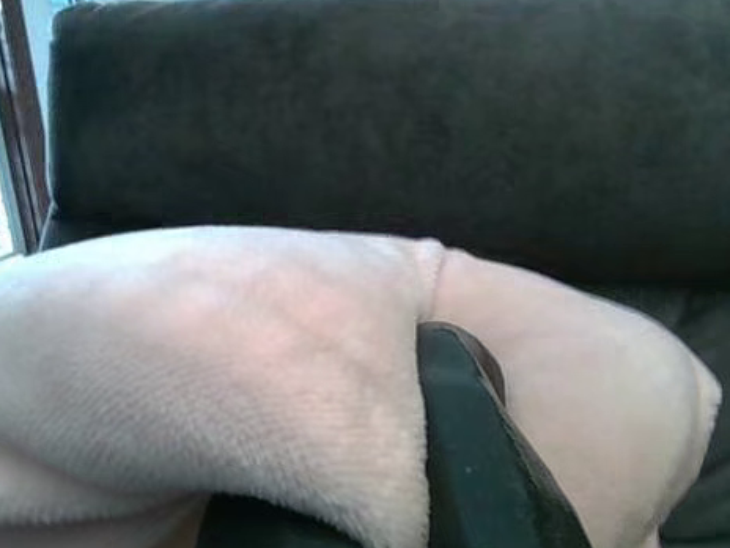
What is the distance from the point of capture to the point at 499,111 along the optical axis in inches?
18.08

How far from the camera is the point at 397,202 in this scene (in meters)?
0.49

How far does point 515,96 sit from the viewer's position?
45.7cm

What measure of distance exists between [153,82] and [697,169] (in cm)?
41.4

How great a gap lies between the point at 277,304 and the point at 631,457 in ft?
0.18

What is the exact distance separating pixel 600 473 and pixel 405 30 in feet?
1.48

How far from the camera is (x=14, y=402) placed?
2.39 inches

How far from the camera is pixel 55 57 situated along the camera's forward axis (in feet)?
1.89

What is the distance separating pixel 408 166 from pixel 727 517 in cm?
34.5

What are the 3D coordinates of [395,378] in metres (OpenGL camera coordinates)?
(0.003, -0.010, -0.063)

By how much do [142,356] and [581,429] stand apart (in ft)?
0.20

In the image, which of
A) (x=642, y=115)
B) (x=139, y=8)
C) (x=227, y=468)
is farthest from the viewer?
(x=139, y=8)

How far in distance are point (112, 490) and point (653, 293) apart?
1.600 ft

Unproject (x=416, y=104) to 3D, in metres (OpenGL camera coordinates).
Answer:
(0.036, 0.123, -0.471)

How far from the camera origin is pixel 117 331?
59mm

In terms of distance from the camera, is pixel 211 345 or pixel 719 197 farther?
pixel 719 197

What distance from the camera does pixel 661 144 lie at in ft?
1.45

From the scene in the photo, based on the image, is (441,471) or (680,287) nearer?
(441,471)

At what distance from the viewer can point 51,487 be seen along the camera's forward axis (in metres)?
0.06

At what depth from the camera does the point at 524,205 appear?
1.537ft

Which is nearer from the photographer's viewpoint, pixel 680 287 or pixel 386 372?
pixel 386 372

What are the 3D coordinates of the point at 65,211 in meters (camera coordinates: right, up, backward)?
(-0.291, 0.061, -0.598)

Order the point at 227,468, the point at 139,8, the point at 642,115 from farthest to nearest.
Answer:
1. the point at 139,8
2. the point at 642,115
3. the point at 227,468
